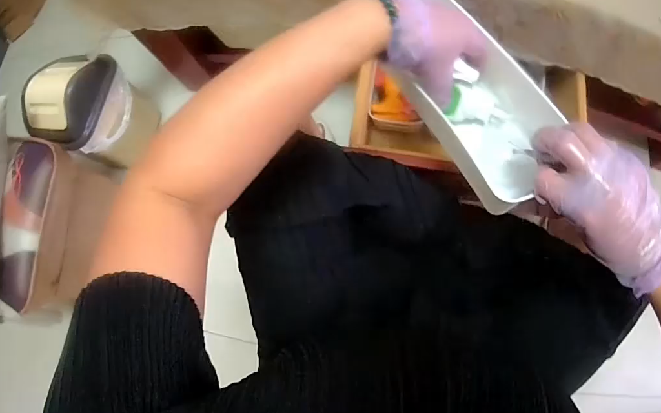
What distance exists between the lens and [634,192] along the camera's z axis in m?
0.223

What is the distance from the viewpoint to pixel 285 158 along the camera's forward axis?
42.6 cm

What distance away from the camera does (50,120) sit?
0.667 meters

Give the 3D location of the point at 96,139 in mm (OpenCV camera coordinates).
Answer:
(-493, -156, 734)

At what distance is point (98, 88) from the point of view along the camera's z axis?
0.718 metres

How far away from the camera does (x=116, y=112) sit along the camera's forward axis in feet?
2.526

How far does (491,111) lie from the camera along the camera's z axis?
1.176ft

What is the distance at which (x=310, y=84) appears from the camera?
10.07 inches

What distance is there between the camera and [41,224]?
608 millimetres

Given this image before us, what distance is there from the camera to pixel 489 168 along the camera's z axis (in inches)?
14.16
